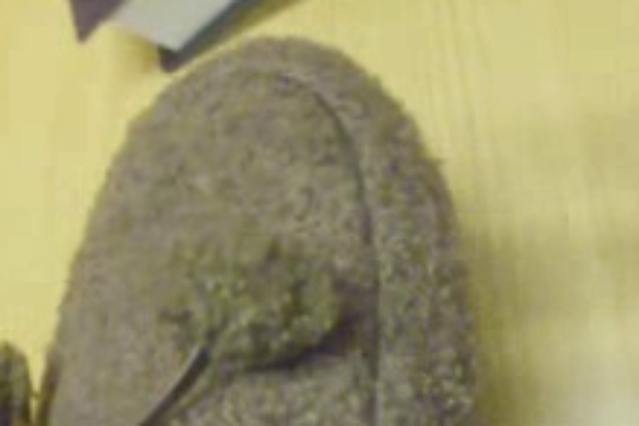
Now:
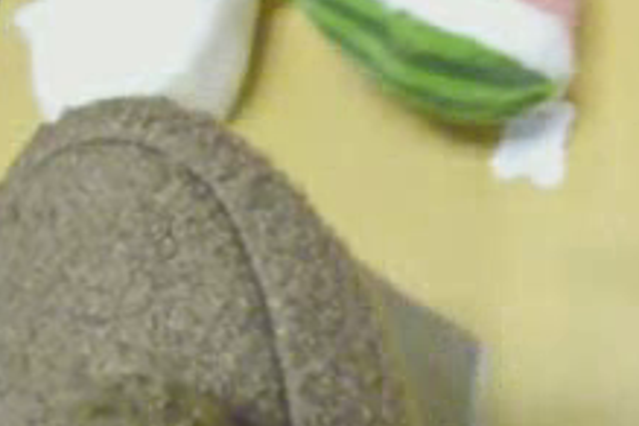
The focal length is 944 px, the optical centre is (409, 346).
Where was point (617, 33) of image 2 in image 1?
out of view
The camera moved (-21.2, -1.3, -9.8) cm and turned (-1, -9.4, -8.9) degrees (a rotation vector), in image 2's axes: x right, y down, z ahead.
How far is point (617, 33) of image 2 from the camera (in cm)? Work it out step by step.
Same point in image 1: out of view, so can't triangulate
Depth ≈ 47.7 cm
